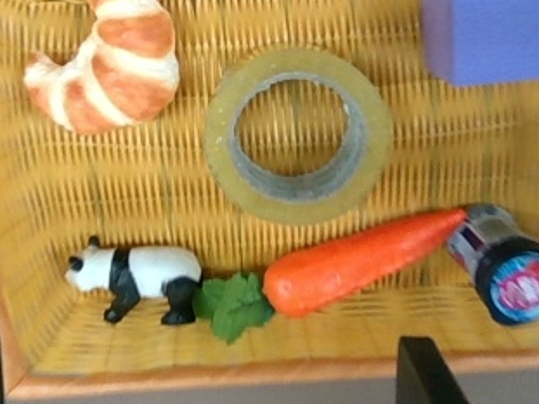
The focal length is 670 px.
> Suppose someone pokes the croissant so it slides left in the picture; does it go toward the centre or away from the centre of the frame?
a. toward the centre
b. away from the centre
b.
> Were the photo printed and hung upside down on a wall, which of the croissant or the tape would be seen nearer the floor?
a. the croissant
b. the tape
a.
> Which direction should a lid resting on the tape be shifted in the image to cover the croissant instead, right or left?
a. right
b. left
b.
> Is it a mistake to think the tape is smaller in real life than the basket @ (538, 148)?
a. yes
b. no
b.
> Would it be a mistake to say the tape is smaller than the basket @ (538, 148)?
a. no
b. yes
a.
